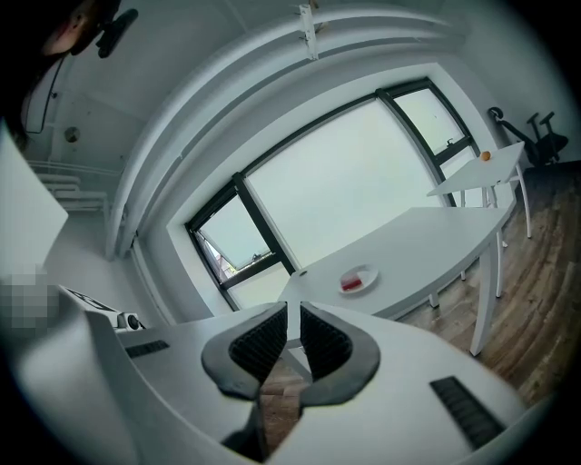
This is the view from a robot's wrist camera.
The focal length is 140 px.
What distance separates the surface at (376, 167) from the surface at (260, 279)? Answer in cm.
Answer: The actual distance between the surface at (376, 167) and the surface at (260, 279) is close to 151.4 centimeters.
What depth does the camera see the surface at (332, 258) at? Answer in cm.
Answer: The distance from the camera to the surface at (332, 258) is 74.3 centimeters.
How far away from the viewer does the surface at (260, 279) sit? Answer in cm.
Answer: The surface at (260, 279) has a depth from the camera of 135.8 centimeters.
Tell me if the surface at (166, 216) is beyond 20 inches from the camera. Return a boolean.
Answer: True
